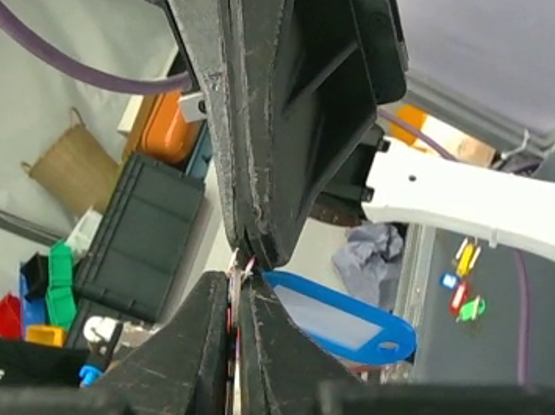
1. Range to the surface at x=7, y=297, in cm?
229.0 centimeters
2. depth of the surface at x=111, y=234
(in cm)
224.1 centimeters
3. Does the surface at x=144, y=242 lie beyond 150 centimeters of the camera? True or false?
true
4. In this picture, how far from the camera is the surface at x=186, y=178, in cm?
243.8 centimeters
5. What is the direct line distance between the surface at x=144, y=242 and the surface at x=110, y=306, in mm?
267 millimeters
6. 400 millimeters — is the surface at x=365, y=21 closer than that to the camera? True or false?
true
